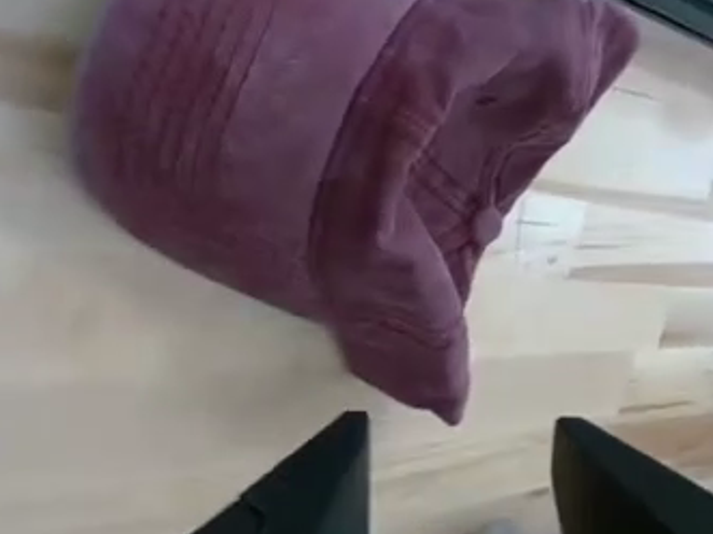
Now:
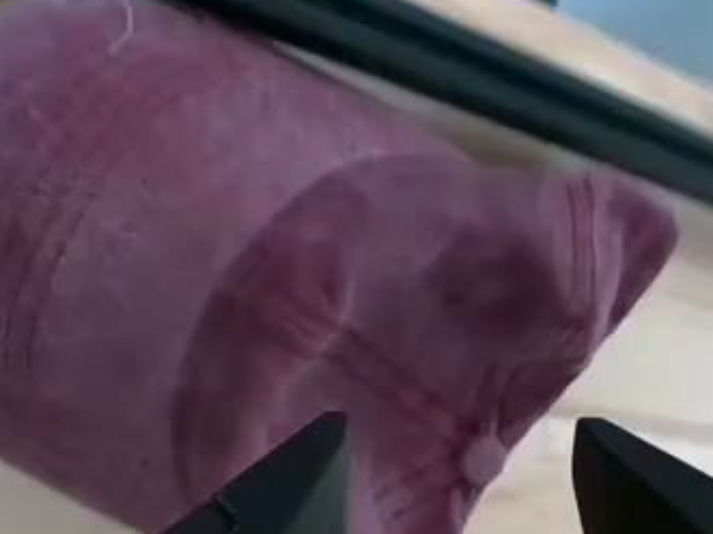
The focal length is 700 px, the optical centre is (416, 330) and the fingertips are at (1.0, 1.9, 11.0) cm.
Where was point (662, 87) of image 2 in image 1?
out of view
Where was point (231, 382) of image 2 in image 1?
[369, 172]
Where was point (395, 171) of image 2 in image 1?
out of view
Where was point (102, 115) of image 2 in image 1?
out of view
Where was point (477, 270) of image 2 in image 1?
[511, 77]
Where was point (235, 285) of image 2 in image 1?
[369, 96]
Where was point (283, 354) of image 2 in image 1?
[409, 149]
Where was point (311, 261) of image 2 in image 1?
[427, 76]
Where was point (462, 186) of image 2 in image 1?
[516, 11]
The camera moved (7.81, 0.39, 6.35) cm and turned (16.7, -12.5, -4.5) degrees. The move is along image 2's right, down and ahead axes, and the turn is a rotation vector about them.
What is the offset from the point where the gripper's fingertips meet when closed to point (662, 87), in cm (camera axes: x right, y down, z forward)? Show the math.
Same point in image 1: out of view, so can't triangulate
Depth: about 25.5 cm
Right of the camera = (x - centre x) * depth / focal length = (662 - 416) * 25.5 / 700 = 9.0 cm
Down from the camera = (y - centre y) * depth / focal length = (87 - 330) * 25.5 / 700 = -8.9 cm
Offset = (right, down, depth) - fingertips = (9.0, -8.9, 25.5) - (1.0, 1.9, 11.0) = (8.0, -10.8, 14.5) cm
Between the fingers? no
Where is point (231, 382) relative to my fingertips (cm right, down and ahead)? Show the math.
Same point in image 1: (369, 172)
Lens distortion: small
Without the rotation = (369, 172) rotated by (-16.7, 12.5, 4.5) degrees = (527, 382)
Disparity in x = 527 - 231 = 296 px
Pixels from centre = 527 - 416 = 111 px
Depth = (focal length * move right - pixels from centre * move ahead) / disparity = (700 * 7.81 - 111 * 6.35) / 296 = (5467 - 704.85) / 296 = 4762.15 / 296 = 16.1 cm
Right of the camera = (x - centre x) * depth / focal length = (231 - 416) * 16.1 / 700 = -4.3 cm
Down from the camera = (y - centre y) * depth / focal length = (382 - 330) * 16.1 / 700 = 1.2 cm
Offset = (right, down, depth) - fingertips = (-4.3, 1.2, 16.1) - (1.0, 1.9, 11.0) = (-5.3, -0.7, 5.1) cm
Between the fingers? no
